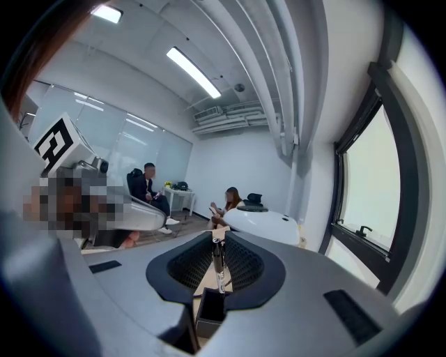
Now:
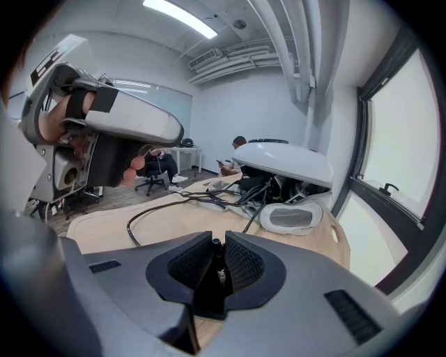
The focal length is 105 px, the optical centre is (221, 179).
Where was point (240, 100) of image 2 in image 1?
[234, 153]
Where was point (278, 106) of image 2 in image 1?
[266, 160]
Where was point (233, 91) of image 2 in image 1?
[228, 145]
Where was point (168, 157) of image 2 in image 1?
[162, 199]
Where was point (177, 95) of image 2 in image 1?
[179, 141]
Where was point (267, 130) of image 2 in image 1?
[257, 180]
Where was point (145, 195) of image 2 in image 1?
hidden
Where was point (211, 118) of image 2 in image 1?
[207, 166]
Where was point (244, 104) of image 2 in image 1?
[237, 157]
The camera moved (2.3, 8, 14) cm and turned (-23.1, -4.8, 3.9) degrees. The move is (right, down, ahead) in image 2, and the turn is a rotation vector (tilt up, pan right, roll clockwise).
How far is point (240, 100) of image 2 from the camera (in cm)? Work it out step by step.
Same point in image 1: (234, 153)
Lens distortion: too large to triangulate
Depth by eye ≈ 205.7 cm
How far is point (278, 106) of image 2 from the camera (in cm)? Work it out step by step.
Same point in image 1: (266, 160)
Lens distortion: too large to triangulate
Depth by eye ≈ 167.8 cm
